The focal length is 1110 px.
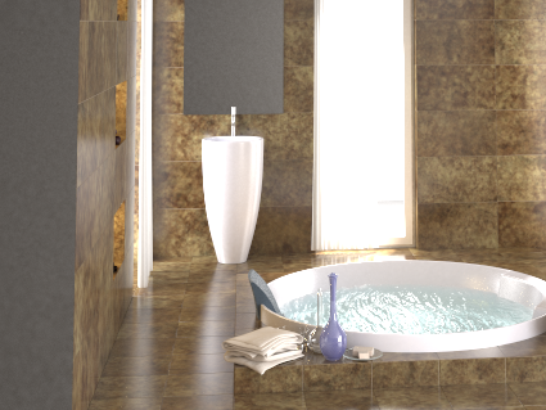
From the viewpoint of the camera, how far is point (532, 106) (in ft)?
28.9

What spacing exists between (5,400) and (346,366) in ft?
5.28

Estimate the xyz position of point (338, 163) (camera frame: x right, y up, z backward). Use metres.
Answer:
(0.51, 0.31, -8.78)

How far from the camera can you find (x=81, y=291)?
524 cm

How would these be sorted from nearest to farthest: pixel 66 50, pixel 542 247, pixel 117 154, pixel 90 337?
pixel 66 50 → pixel 90 337 → pixel 117 154 → pixel 542 247

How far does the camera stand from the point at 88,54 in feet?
16.9

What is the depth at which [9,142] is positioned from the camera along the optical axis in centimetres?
492

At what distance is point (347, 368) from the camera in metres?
5.76

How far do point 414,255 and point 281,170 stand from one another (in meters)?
1.20

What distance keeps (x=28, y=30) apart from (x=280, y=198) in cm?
423

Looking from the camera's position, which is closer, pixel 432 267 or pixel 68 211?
pixel 68 211

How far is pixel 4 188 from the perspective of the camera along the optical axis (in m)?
4.95

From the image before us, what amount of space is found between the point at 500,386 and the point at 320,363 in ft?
2.91

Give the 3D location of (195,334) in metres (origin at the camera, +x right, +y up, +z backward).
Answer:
(-0.43, -0.70, -6.78)

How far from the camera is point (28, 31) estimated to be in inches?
191

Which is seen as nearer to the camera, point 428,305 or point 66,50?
point 66,50

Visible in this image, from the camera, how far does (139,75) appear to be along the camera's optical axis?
27.8 feet

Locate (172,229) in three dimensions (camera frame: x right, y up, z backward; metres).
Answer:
(-0.76, -0.16, -8.87)

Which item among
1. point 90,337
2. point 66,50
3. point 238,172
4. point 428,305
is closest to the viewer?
point 66,50

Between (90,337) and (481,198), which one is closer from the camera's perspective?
(90,337)

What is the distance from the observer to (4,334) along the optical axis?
5048 millimetres

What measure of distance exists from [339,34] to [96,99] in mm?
3502

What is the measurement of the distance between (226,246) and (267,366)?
290 cm
